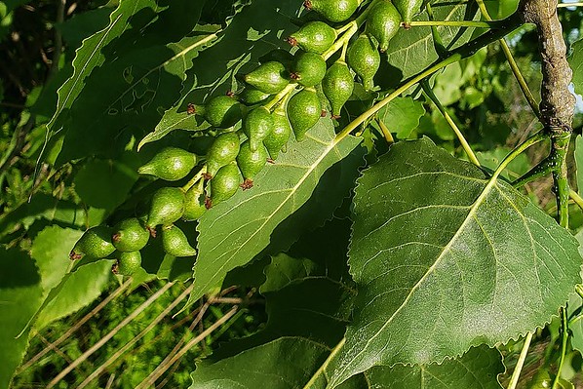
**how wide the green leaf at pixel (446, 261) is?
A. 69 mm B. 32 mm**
A

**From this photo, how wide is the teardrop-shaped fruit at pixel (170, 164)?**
10 mm

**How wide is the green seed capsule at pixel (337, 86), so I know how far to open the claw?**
9 mm

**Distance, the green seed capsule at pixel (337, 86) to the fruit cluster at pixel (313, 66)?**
13 mm

